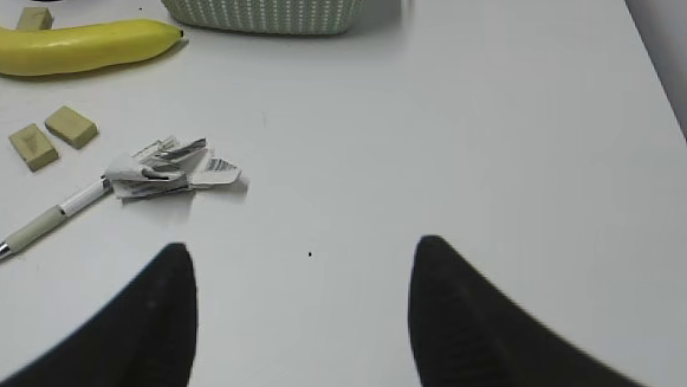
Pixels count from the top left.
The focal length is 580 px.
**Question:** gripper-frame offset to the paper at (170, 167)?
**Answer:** Left by 9.1 cm, down by 10.0 cm and forward by 27.7 cm

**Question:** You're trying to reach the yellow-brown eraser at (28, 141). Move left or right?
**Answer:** Left

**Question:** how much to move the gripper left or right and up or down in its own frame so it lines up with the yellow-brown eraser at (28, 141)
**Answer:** Left by 19.4 cm and down by 8.7 cm

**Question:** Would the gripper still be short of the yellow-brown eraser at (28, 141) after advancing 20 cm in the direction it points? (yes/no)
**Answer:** Yes

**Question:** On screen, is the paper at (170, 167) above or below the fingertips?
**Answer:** Above

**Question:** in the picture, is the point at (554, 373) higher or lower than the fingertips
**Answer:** Lower

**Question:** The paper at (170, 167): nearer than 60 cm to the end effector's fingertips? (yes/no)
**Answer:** Yes

